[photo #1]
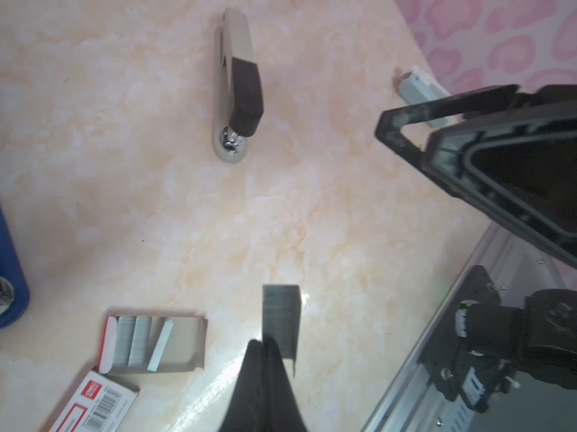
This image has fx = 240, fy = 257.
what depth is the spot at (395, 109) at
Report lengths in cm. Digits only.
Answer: 15.5
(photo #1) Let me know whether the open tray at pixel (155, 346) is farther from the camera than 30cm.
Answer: no
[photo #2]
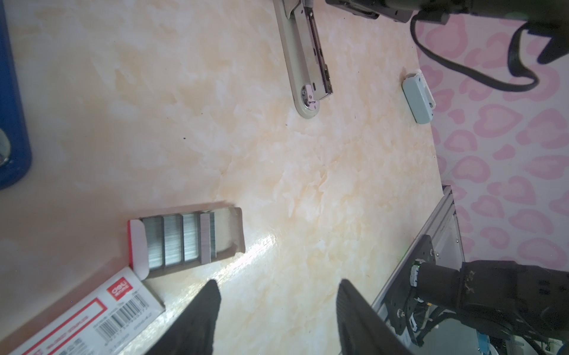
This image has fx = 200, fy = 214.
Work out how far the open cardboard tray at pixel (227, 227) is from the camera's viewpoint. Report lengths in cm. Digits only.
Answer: 17.9
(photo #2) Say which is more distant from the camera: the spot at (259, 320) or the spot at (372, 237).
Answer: spot at (372, 237)
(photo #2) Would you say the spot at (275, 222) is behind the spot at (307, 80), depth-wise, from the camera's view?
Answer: no
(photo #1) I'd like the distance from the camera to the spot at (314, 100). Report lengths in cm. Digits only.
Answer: 33.4
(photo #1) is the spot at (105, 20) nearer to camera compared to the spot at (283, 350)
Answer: no
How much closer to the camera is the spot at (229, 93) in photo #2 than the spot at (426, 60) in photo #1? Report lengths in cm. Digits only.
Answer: 35.4
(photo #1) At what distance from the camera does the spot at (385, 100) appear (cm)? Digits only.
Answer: 40.9
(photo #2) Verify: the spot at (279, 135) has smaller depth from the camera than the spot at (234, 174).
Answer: no
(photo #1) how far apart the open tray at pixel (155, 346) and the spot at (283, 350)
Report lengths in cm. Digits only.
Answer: 15.9
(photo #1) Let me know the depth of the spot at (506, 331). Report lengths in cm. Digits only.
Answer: 32.7
